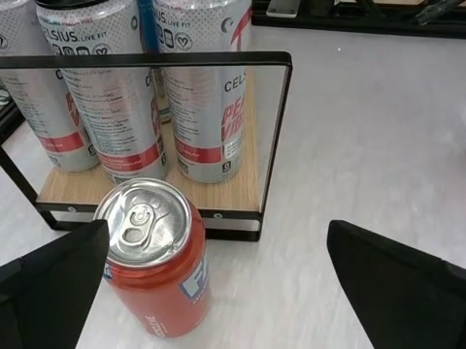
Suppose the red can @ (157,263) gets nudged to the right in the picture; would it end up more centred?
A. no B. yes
B.
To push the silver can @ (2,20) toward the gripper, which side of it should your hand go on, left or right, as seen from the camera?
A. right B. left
B.
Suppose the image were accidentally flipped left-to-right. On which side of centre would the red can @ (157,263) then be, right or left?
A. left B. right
B.
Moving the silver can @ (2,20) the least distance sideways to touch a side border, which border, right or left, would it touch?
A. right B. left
B.
